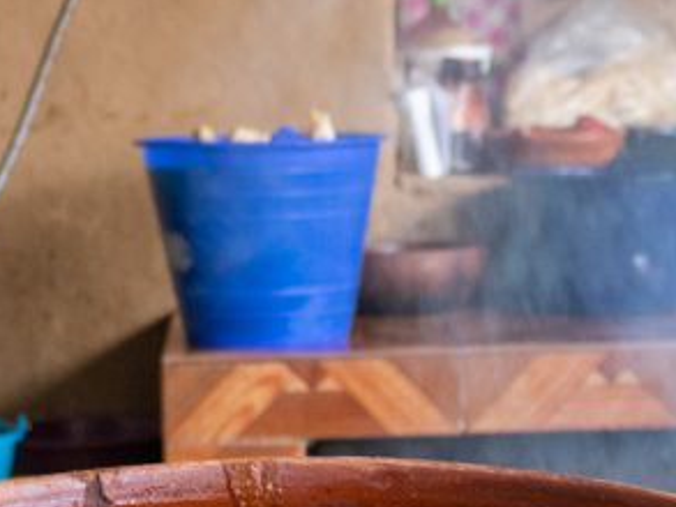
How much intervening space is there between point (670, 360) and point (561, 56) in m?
1.37

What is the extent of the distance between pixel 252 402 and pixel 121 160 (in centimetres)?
97

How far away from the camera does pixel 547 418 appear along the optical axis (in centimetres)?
344

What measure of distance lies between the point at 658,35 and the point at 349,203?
1.47 meters

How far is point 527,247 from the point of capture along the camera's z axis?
3995mm

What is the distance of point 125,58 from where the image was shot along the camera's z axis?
4.15 m

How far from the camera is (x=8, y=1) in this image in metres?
4.14

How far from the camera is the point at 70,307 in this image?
13.7ft

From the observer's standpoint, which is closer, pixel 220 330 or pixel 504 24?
pixel 220 330

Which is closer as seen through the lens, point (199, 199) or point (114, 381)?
point (199, 199)

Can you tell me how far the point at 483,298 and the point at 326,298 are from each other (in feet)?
2.14

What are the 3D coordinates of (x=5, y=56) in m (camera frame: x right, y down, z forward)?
(-0.80, -0.48, 4.16)

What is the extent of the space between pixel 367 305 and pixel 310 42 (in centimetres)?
69

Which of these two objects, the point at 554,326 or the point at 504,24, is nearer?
the point at 554,326

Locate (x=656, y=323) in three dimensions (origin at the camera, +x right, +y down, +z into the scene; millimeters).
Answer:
(701, 155, 3708)

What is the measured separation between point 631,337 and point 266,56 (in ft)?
4.00

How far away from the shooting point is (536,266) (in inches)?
156

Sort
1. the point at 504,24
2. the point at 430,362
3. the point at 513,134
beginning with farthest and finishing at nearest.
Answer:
the point at 504,24 → the point at 513,134 → the point at 430,362

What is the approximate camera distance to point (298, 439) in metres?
3.43

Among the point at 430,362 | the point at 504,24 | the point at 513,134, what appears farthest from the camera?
the point at 504,24

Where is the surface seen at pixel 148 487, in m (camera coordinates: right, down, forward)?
(-0.14, 0.18, 1.28)

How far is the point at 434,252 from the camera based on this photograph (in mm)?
3859

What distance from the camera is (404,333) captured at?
3679mm
